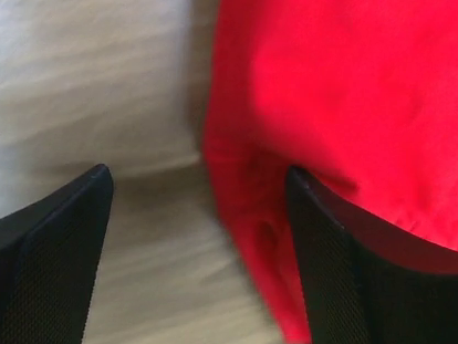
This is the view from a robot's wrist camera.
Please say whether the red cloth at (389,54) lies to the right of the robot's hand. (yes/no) Yes
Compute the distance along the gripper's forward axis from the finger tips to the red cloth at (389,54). 3cm
